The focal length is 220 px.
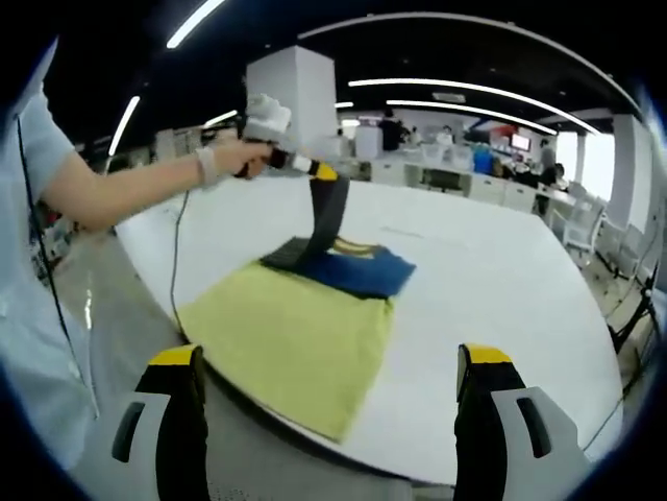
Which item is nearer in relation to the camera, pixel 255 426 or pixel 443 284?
pixel 255 426

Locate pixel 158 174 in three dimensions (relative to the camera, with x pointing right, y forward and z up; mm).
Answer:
(-238, 227, 107)

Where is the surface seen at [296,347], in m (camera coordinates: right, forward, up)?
(-0.048, 0.301, -0.140)

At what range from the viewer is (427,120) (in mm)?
5342

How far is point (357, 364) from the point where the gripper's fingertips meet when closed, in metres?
0.173

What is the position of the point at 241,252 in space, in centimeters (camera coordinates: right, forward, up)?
(-24.0, 57.1, -0.2)

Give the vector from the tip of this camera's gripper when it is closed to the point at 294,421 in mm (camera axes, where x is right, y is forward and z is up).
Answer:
(-52, 70, -141)

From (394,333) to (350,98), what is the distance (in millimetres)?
6998

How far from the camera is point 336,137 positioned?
2574 millimetres

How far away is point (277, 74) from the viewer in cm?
235.9

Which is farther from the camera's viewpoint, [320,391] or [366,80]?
[366,80]

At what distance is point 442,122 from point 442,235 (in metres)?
6.667

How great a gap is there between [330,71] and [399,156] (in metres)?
1.915

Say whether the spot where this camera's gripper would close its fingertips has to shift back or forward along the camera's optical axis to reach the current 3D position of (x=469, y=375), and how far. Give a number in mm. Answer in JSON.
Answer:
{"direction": "back", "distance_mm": 59}

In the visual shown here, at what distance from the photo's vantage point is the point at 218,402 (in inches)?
8.75

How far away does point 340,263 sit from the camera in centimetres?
48.9

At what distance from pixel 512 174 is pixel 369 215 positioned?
2.211 meters

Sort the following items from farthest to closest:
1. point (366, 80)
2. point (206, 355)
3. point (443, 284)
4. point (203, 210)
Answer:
1. point (366, 80)
2. point (203, 210)
3. point (443, 284)
4. point (206, 355)

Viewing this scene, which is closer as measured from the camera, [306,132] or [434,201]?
[434,201]

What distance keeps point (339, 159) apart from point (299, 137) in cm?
64.4

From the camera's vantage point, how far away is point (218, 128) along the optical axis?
209.38 inches

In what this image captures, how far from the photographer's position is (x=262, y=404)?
21.8 centimetres

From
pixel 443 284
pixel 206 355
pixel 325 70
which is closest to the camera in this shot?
pixel 206 355

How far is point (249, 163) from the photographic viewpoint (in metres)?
0.315

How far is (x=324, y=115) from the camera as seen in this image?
9.765ft

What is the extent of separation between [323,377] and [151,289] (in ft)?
1.550

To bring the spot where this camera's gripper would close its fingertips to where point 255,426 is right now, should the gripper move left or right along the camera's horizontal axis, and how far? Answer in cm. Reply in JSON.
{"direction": "left", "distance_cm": 10.1}
